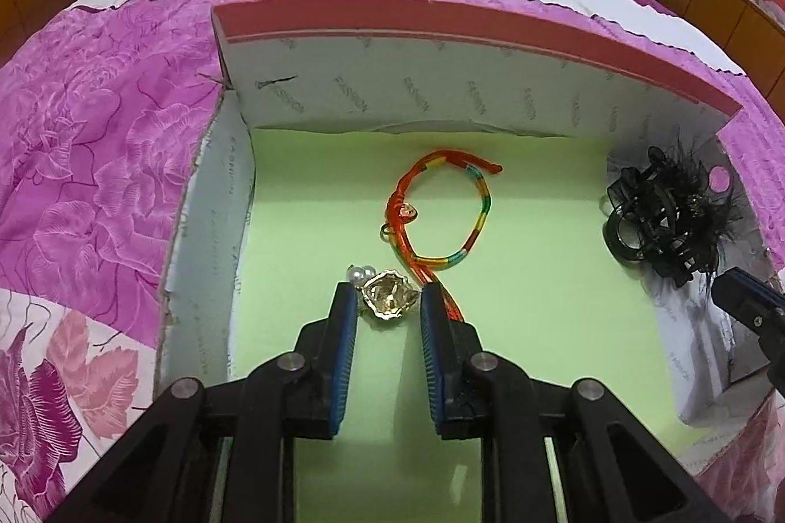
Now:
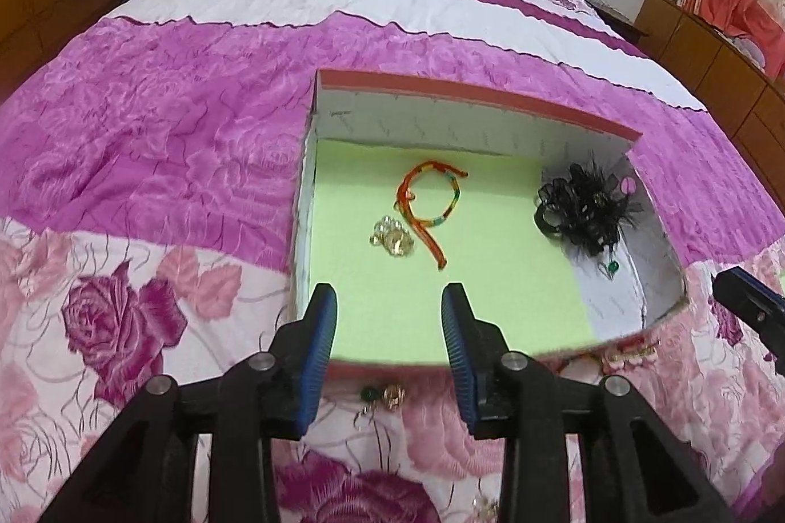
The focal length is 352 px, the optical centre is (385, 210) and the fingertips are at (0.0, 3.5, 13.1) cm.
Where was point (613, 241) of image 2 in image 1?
[711, 266]
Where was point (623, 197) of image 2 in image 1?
[725, 201]
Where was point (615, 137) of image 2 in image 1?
[709, 109]
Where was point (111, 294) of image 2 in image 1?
[5, 379]
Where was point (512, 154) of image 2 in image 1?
[570, 133]
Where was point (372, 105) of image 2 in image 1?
[327, 62]
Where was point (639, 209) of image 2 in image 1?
[738, 216]
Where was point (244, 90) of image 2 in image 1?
[172, 68]
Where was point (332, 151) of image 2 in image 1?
[279, 147]
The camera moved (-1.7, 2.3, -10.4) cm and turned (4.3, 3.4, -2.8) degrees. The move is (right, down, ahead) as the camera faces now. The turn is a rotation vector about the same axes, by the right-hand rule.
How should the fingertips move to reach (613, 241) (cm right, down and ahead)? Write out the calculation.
In image 1: (711, 266)
Lens distortion: too large to triangulate
Estimated depth ≈ 23.5 cm
Right of the camera ≈ 18.1 cm
Down from the camera ≈ 2.4 cm
From the fingertips = (right, down, depth) - fingertips = (18.1, 2.4, 23.5) - (0.0, 3.5, 13.1) = (18.1, -1.1, 10.4) cm
Would the fingertips close on that exact spot? no
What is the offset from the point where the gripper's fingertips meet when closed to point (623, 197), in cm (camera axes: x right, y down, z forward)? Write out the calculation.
In image 1: (725, 201)
Lens distortion: too large to triangulate
Estimated depth ≈ 25.1 cm
Right of the camera ≈ 20.5 cm
Down from the camera ≈ -1.1 cm
From the fingertips = (right, down, depth) - fingertips = (20.5, -1.1, 25.1) - (0.0, 3.5, 13.1) = (20.5, -4.6, 12.0) cm
Would the fingertips close on that exact spot? no
